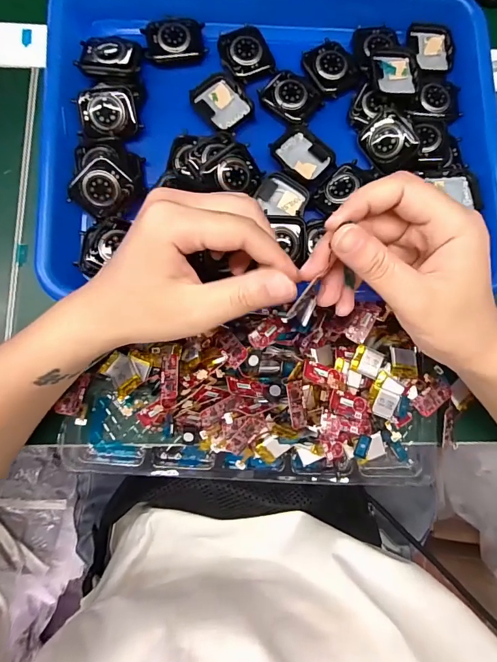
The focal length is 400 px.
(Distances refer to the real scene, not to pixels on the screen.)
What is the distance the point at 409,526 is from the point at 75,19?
592mm

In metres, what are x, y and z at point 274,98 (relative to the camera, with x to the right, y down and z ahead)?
(0.020, -0.178, 0.289)

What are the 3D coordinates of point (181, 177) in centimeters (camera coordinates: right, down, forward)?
(-4.4, -10.3, 26.1)

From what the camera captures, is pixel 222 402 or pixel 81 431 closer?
pixel 222 402

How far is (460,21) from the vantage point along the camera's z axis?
0.287m

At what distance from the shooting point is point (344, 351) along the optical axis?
0.285 meters

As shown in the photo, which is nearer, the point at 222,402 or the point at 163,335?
the point at 163,335

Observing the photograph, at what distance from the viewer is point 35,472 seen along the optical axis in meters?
0.820

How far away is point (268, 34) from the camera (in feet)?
0.971

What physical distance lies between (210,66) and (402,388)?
281 millimetres

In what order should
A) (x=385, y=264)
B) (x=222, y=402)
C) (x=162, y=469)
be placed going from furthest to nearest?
1. (x=162, y=469)
2. (x=222, y=402)
3. (x=385, y=264)

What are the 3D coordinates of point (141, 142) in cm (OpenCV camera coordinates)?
(-7.8, -14.0, 28.7)

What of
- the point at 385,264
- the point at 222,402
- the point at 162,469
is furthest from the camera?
the point at 162,469

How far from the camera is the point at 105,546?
418 millimetres

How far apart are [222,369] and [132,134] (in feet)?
0.595

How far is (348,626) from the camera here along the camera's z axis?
250 millimetres

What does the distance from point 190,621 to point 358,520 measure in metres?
0.226

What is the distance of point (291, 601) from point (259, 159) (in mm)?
304

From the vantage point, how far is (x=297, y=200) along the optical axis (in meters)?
0.289

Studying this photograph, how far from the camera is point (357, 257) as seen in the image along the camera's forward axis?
187 mm

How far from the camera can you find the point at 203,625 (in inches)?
9.50

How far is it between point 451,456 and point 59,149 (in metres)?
0.783
